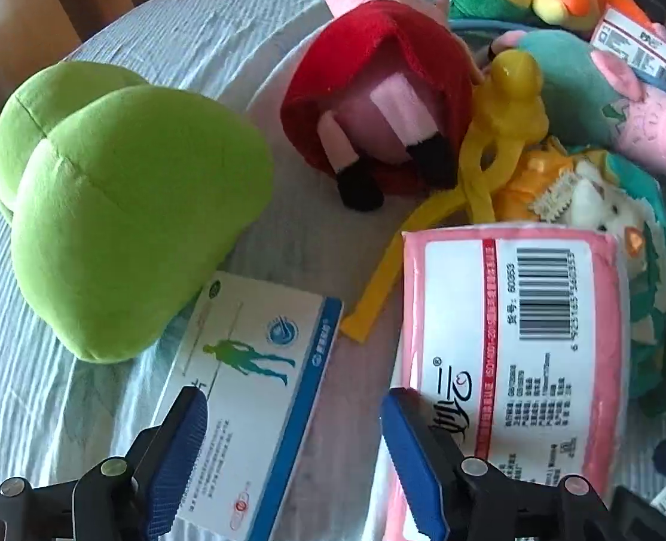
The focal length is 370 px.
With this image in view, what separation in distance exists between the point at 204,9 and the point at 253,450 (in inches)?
19.91

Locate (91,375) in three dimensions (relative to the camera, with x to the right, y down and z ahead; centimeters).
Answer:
(-13.4, 5.7, 16.7)

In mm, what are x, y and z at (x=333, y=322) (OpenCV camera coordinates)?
(0, 23, 164)

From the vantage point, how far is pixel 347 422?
0.158m

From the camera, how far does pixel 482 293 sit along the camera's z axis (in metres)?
0.113

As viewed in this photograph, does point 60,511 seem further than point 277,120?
No

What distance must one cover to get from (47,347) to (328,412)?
180 millimetres

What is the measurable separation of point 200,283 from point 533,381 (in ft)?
0.467

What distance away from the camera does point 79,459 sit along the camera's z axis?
14.6cm

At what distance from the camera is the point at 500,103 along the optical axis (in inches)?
7.13

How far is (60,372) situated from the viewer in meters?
0.170

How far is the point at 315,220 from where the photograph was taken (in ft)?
0.680

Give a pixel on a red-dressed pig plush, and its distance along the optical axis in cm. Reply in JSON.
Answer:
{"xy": [378, 111], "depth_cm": 16.8}

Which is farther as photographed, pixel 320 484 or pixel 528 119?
pixel 528 119

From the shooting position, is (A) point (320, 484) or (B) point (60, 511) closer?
(B) point (60, 511)

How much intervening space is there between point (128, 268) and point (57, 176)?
47 mm

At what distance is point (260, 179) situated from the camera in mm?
155

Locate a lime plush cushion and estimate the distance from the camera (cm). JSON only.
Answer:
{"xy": [122, 225], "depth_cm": 11.6}

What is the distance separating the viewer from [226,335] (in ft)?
0.533
